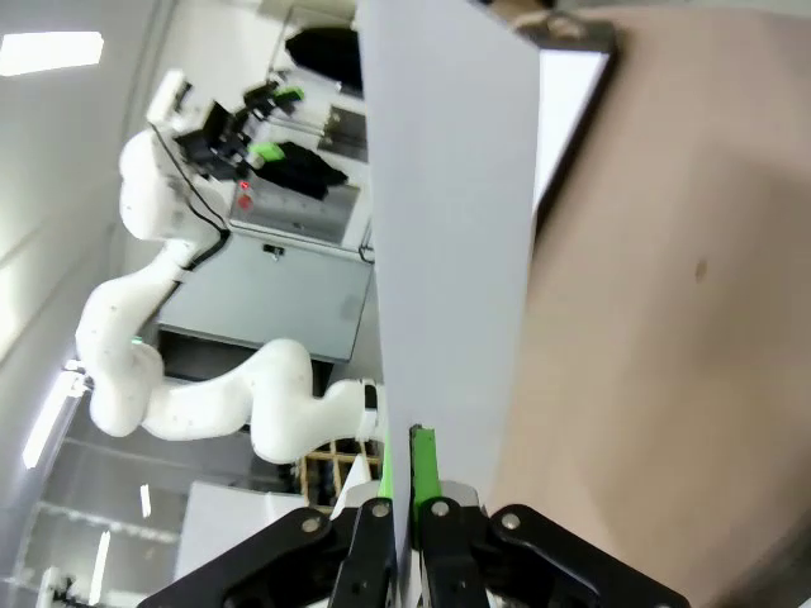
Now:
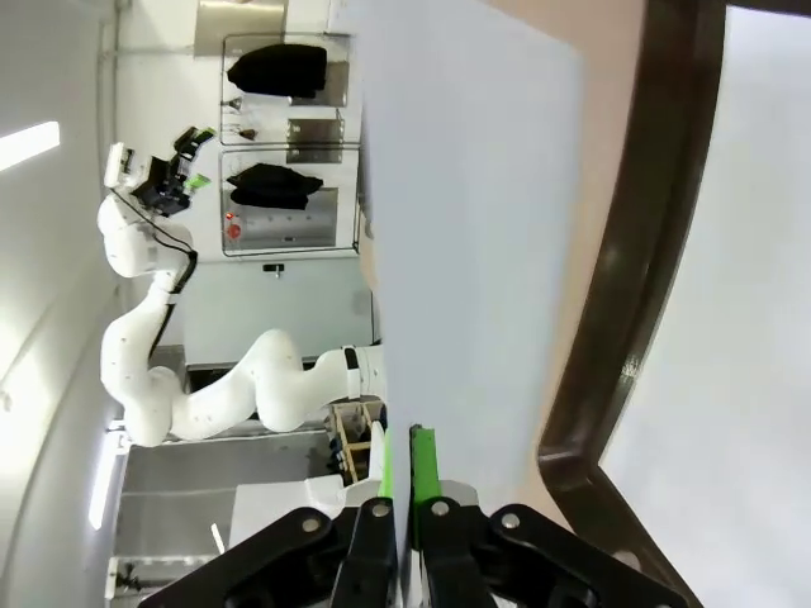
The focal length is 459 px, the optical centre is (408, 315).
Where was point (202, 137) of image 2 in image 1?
[285, 96]
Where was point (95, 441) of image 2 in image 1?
[48, 377]
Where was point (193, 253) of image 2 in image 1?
[226, 232]
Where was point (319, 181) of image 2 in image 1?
[344, 177]
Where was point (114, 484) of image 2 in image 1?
[58, 426]
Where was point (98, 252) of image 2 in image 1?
[102, 187]
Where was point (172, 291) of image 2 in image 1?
[186, 268]
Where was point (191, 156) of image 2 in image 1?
[264, 116]
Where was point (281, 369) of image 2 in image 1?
[290, 390]
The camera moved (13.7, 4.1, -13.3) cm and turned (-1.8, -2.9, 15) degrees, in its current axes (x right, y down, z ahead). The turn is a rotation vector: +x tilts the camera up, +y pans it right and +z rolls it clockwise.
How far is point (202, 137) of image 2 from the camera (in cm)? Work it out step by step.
In image 1: (285, 96)
Lens distortion: too large to triangulate
Depth ≈ 67.4 cm
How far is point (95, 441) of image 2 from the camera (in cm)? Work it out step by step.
In image 1: (48, 377)
Lens distortion: too large to triangulate
Depth ≈ 300.5 cm
